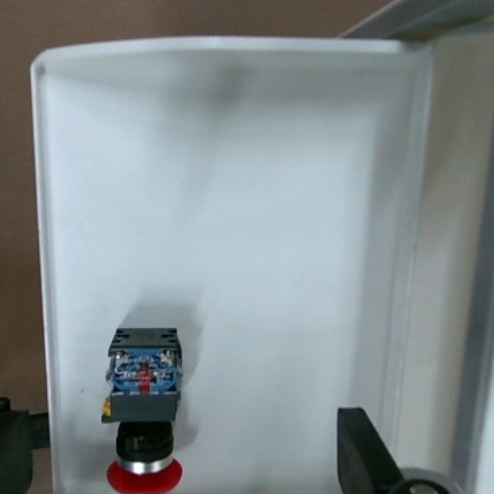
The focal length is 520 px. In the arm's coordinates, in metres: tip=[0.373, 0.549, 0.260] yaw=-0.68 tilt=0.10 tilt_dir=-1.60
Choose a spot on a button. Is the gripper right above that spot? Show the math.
Button: pixel (146, 396)
Where the gripper would land: (180, 297)
Gap right in the image ≈ -0.018 m
Gap up in the image ≈ -0.039 m
Image right, in the arm's axes = (cos(yaw), sin(yaw)) = (cos(-0.68), sin(-0.68)) = (0.778, -0.629)
Image up, in the arm's axes = (-sin(yaw), cos(yaw)) = (0.629, 0.778)
Move = gap right · image right + gap up · image up = -0.018 · (0.778, -0.629) + (-0.039) · (0.629, 0.778) = (-0.039, -0.019) m
Target = tip + move = (0.373, 0.549) + (-0.039, -0.019) = (0.334, 0.530) m
Length of the move = √((-0.039)² + (-0.019)²) = 0.043 m
Lined up (within 0.02 m)? 0.043 ≥ 0.02, so no
